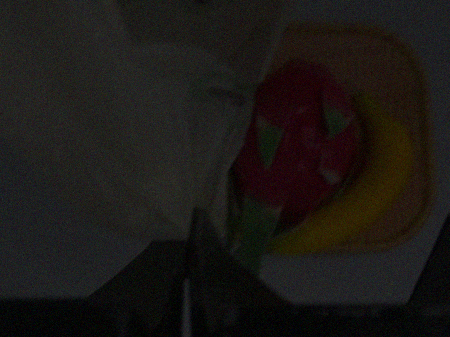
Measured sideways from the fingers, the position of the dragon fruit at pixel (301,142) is 7.6 cm right.
